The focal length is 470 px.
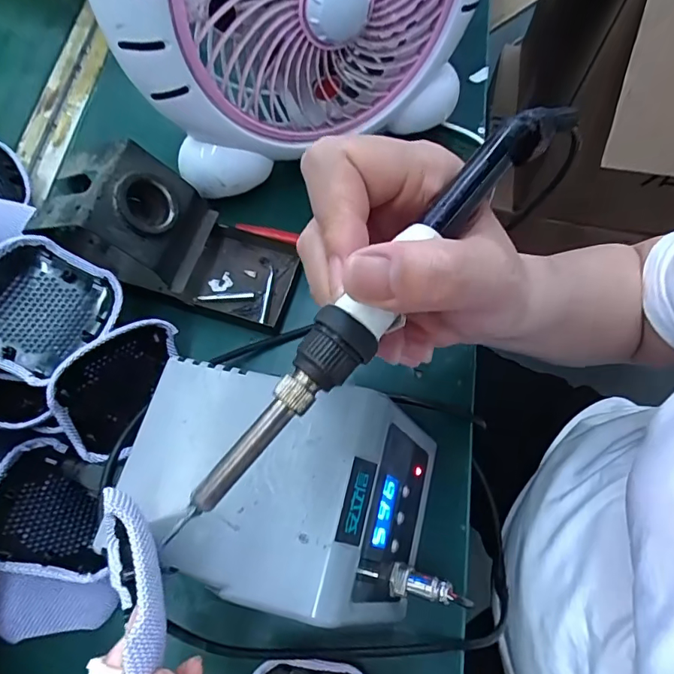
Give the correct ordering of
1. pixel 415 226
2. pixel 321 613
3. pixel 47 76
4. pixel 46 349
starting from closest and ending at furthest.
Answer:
pixel 415 226 < pixel 321 613 < pixel 46 349 < pixel 47 76

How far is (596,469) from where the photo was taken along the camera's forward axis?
14.41 inches

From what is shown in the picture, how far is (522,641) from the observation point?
0.351 meters

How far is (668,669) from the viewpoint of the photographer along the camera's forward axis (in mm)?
203

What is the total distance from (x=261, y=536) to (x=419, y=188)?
16.8 cm

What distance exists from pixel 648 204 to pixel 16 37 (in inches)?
32.12

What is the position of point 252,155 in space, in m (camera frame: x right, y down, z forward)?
(-0.063, -0.135, 0.369)

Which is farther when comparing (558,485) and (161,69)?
(558,485)

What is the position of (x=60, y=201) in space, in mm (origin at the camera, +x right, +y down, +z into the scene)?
(-171, -83, 309)

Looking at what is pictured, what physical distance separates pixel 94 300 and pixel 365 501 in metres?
0.213

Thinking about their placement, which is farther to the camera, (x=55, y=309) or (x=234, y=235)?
(x=234, y=235)

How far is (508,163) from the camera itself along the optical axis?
17.4 cm

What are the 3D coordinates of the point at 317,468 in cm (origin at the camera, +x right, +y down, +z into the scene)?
(-0.9, 6.5, 23.0)

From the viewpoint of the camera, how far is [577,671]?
310 mm

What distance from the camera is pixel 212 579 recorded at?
0.708ft

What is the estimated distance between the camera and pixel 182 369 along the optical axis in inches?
10.35

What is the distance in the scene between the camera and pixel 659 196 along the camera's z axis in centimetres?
68.6

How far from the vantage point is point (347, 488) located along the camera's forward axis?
0.746ft

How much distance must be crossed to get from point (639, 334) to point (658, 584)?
0.578 feet

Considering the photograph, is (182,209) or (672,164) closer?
(182,209)

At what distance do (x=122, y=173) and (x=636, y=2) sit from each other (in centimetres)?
51.7

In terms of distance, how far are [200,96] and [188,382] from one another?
0.608 feet

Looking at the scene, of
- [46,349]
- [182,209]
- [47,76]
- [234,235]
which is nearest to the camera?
[46,349]
